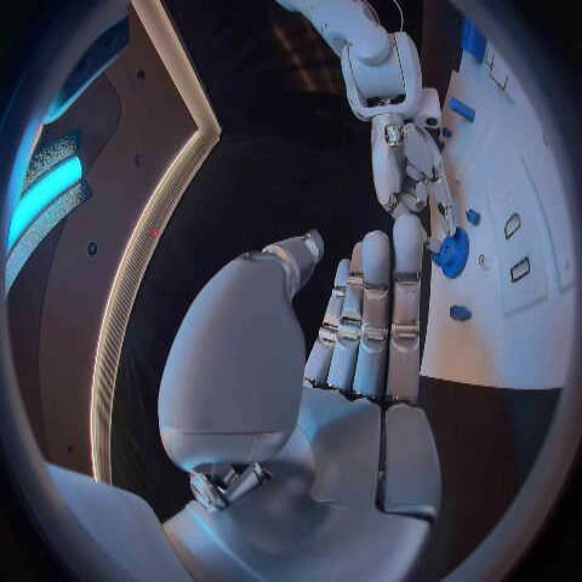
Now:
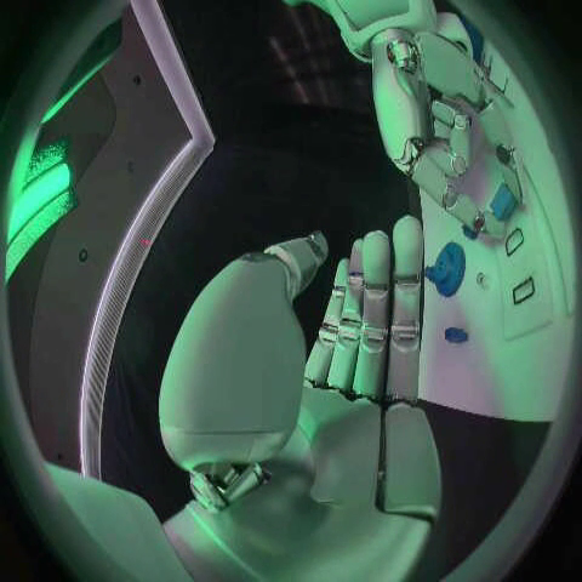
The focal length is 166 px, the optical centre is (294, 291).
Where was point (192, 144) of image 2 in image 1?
[198, 135]
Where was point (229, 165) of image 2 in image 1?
[236, 154]
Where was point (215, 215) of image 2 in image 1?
[223, 203]
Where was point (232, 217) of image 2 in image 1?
[240, 205]
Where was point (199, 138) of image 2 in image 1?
[205, 129]
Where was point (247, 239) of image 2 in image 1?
[256, 226]
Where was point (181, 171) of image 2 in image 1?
[188, 162]
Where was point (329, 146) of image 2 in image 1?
[335, 134]
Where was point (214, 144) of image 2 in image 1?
[219, 134]
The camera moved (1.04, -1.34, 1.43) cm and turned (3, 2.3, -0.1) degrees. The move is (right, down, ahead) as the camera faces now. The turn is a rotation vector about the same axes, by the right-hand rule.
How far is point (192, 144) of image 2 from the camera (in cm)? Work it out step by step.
In image 1: (198, 135)
Lens distortion: too large to triangulate
Depth ≈ 105.9 cm
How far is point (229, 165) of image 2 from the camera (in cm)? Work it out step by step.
In image 1: (236, 154)
Lens distortion: too large to triangulate
Depth ≈ 110.7 cm
